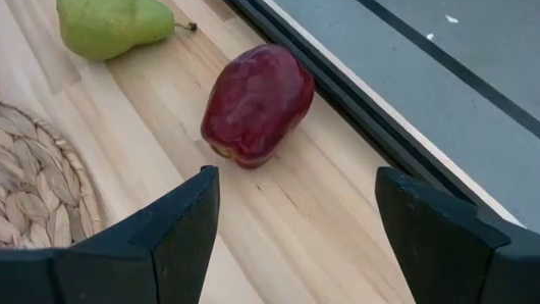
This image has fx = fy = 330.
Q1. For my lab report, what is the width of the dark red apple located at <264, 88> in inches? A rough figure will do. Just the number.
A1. 3

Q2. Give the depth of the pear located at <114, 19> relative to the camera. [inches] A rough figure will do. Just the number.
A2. 10

